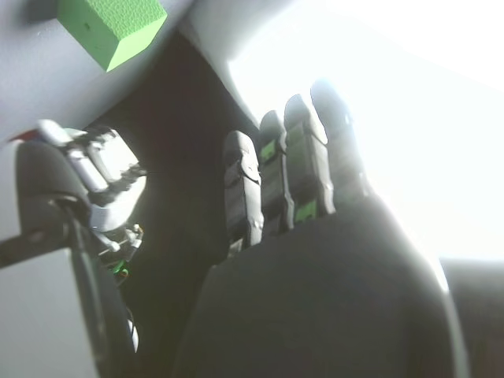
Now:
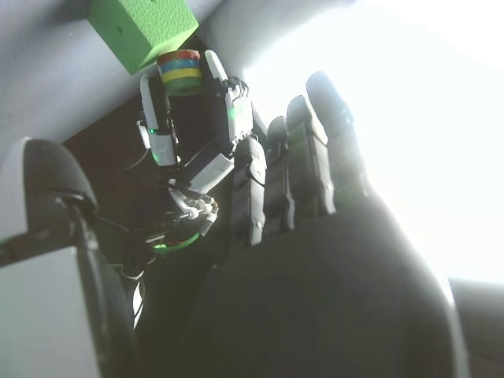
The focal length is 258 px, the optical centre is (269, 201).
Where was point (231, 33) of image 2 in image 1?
[212, 25]
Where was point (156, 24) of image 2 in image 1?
[122, 16]
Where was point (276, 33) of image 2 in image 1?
[257, 22]
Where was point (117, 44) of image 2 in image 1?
[87, 41]
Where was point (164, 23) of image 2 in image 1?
[130, 15]
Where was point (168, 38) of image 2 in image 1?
[136, 30]
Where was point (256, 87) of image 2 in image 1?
[242, 79]
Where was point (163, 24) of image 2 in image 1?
[129, 17]
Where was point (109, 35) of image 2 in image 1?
[79, 33]
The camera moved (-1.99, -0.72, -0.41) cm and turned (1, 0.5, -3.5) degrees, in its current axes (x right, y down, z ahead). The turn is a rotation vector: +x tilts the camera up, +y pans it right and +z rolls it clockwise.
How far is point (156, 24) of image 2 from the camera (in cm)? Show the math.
In image 1: (122, 16)
Lens distortion: small
Without the rotation = (122, 16) rotated by (-1, -0.5, 3.5) degrees = (132, 13)
Parallax in x = 132 - 156 = -24 px
Pixels from centre = 132 - 269 = -137 px
Depth = (focal length × move right - pixels from centre × move ahead) / parallax = (258 × (-1.99) - (-137) × (-0.41)) / (-24) = (-513.42 - 56.17) / (-24) = -569.59 / (-24) = 23.7 cm
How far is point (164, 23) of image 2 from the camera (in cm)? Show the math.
In image 1: (130, 15)
Lens distortion: small
Without the rotation = (130, 15) rotated by (-1, -0.5, 3.5) degrees = (140, 13)
Parallax in x = 140 - 164 = -24 px
Pixels from centre = 140 - 269 = -129 px
Depth = (focal length × move right - pixels from centre × move ahead) / parallax = (258 × (-1.99) - (-129) × (-0.41)) / (-24) = (-513.42 - 52.89) / (-24) = -566.31 / (-24) = 23.6 cm
